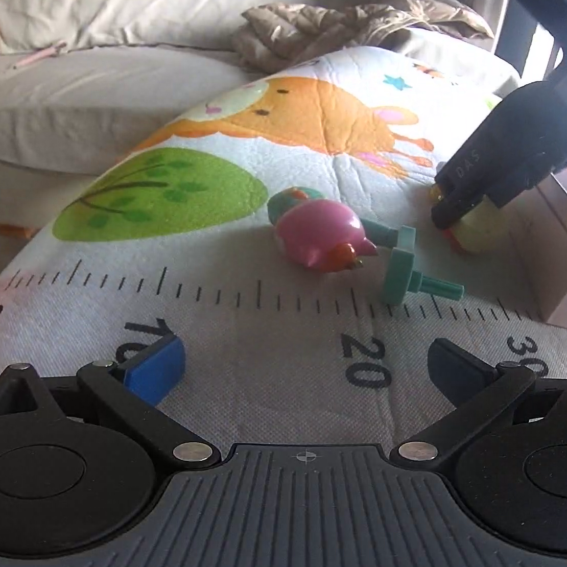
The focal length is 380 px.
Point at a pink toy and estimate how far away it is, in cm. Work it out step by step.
Location: (322, 235)
Edge pixels: (290, 208), (358, 266)
Size in pixels = sqrt((358 - 290)**2 + (266 - 208)**2) = 89 px
Actual size ~ 4.7 cm
Depth = focal length * actual size / size in pixels = 380 * 4.7 / 89 = 20.1 cm
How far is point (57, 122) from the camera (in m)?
0.676
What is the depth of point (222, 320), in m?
0.171
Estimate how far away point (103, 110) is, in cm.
67.2
